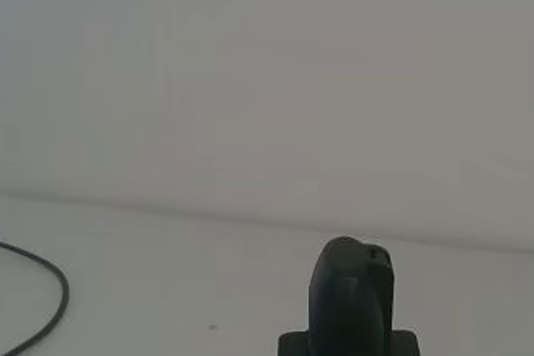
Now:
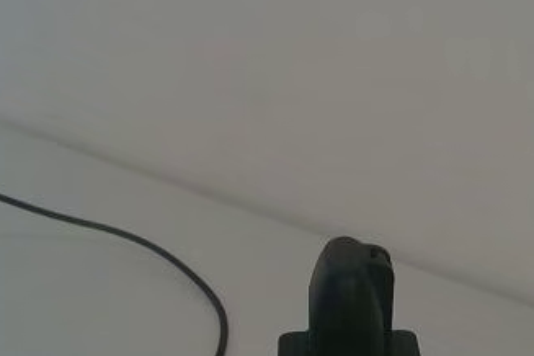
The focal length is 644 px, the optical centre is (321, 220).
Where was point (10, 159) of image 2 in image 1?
out of view
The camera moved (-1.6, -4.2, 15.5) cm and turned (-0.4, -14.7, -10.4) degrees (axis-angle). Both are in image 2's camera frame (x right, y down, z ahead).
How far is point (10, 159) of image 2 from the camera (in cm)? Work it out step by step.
Same point in image 1: out of view, so can't triangulate
Depth ≈ 55.8 cm
